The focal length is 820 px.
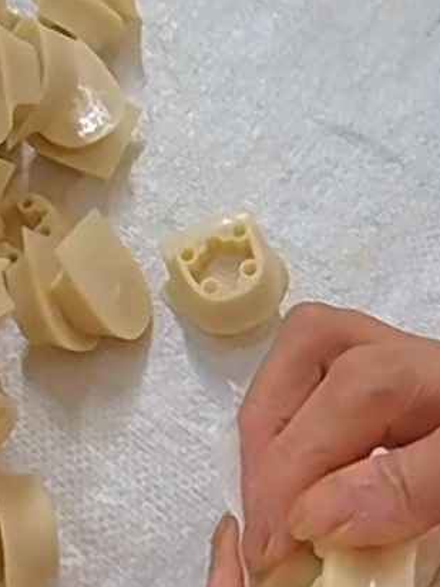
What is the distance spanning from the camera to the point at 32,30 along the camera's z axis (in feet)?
0.999

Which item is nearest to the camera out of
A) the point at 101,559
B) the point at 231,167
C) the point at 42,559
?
the point at 42,559

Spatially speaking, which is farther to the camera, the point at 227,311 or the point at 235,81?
the point at 235,81

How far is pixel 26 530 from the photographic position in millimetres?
255

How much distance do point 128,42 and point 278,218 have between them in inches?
4.57

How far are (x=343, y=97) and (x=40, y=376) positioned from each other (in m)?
0.183

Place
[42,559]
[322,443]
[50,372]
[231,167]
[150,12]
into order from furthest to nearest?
[150,12], [231,167], [50,372], [42,559], [322,443]

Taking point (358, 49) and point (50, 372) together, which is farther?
point (358, 49)

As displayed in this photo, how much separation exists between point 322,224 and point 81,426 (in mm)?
129

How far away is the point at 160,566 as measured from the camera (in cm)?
28.8

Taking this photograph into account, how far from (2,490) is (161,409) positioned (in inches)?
2.86

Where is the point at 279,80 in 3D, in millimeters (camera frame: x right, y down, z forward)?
(28, -99, 379)

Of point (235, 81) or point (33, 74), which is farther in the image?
point (235, 81)

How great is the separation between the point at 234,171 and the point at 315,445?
20.3cm

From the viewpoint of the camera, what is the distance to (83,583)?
0.941 feet

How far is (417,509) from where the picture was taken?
160 mm

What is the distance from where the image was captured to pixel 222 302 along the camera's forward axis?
30.1 cm

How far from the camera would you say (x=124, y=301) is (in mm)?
314

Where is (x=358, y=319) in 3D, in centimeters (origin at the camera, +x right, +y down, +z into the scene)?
(3.3, 0.6, 20.1)

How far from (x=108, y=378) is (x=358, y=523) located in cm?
17.2

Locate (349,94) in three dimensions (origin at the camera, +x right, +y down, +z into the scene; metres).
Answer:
(0.059, -0.091, 0.374)

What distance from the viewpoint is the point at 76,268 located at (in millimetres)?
295

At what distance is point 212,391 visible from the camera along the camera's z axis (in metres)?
0.316
